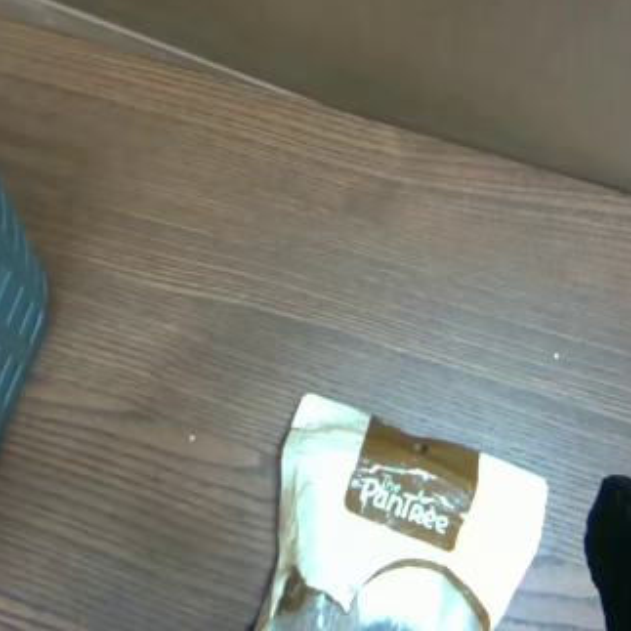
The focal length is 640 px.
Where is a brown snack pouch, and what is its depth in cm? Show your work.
Pixel: (413, 514)
Edge pixels: (280, 511), (535, 548)
Size in the image = sqrt((535 - 280)^2 + (548 - 511)^2) = 258 px
Actual size: about 14.8 cm
Distance from the camera = focal length * actual size / size in the image = 640 * 14.8 / 258 = 36.7 cm
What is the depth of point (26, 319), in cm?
35.1
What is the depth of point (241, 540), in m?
0.37
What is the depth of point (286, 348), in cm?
41.2
